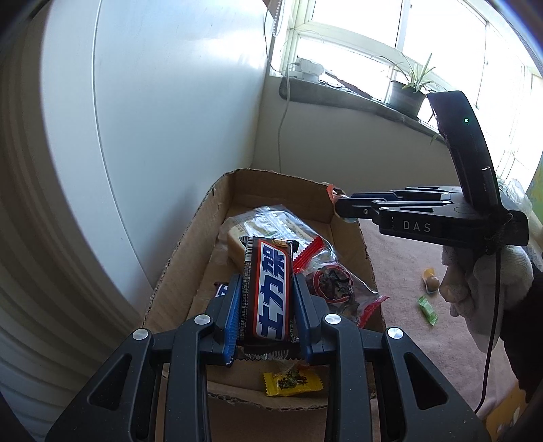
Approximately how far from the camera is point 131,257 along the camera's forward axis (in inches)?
5.77

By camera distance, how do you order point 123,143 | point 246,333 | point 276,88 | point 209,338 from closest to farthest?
point 209,338 < point 246,333 < point 123,143 < point 276,88

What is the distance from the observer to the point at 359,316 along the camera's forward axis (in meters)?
0.135

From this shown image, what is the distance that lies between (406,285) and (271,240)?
0.242 meters

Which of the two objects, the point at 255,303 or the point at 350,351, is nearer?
the point at 350,351

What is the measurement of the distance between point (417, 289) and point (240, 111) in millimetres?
470

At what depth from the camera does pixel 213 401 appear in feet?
0.278

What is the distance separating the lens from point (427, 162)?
0.599 m

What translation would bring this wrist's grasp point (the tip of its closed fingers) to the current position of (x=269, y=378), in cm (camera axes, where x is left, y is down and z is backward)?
(-0.1, 8.5, -0.3)

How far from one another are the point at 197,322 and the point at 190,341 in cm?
1.1

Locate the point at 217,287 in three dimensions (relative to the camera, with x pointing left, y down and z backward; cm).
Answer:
(5.1, 6.2, -20.2)

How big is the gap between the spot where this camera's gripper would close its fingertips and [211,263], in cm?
11.5

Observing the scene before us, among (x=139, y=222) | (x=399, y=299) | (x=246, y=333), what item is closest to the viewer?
(x=246, y=333)

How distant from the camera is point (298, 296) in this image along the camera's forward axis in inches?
3.83

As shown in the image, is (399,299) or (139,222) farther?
(399,299)

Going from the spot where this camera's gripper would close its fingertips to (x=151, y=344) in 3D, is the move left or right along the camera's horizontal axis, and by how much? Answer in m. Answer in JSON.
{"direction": "left", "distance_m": 0.044}

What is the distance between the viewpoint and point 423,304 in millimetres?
214

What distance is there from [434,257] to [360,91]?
899mm

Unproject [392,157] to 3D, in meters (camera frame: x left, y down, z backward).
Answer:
(-0.442, -0.246, -0.622)

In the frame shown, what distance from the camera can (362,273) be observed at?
0.615 feet

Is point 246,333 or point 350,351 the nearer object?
point 350,351

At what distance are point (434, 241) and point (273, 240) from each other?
0.101m

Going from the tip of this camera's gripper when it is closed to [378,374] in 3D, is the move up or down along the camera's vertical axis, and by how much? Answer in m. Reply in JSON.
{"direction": "down", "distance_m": 0.024}

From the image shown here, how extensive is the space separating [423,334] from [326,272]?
0.187 m

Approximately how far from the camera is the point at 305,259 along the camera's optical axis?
0.170 meters

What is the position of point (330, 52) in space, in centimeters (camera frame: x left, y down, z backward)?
(-39.0, -109.4, -93.2)

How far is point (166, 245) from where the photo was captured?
0.218 metres
